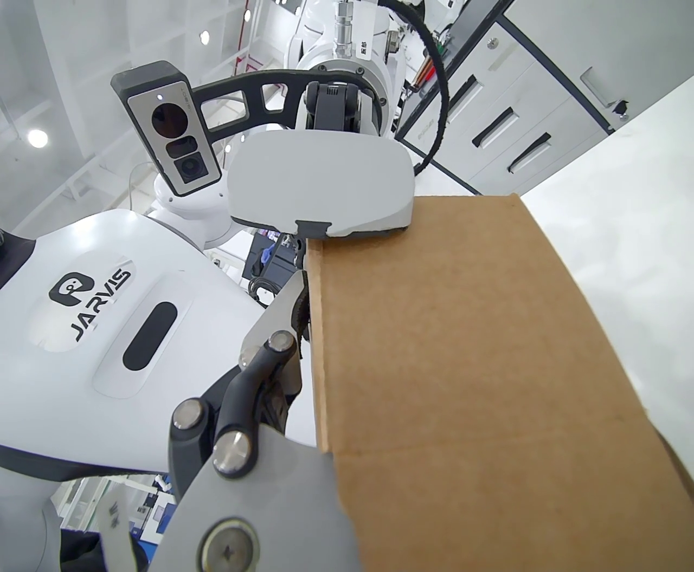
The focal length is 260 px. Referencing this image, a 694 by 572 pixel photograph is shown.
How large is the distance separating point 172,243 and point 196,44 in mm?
6508

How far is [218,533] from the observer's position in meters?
0.048

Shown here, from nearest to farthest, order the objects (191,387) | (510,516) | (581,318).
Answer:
(510,516), (581,318), (191,387)

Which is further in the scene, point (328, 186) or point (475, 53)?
point (475, 53)

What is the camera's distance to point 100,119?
3.590 m

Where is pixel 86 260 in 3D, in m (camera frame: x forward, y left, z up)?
(0.242, 0.235, 0.018)

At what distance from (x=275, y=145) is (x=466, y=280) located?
7.5 cm

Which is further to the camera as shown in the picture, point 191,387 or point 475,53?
point 475,53

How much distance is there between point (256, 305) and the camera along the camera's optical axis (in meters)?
0.366

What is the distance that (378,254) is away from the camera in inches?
3.20

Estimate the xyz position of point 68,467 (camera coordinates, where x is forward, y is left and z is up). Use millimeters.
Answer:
(218, 239, -171)

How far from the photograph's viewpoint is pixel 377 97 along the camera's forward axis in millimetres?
175

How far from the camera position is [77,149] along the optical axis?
3.450 m

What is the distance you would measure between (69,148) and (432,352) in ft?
16.999

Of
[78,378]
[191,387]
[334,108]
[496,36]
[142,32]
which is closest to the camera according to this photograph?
[334,108]

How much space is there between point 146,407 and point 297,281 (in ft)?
0.753

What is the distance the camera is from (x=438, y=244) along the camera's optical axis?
0.084 m

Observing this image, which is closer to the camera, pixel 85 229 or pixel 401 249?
pixel 401 249

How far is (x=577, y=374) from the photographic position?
0.061m

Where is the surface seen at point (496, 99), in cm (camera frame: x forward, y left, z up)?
(64.8, -43.2, 47.3)

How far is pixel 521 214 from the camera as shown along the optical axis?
3.66 inches

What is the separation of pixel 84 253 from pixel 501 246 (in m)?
0.339

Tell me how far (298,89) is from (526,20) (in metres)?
0.715
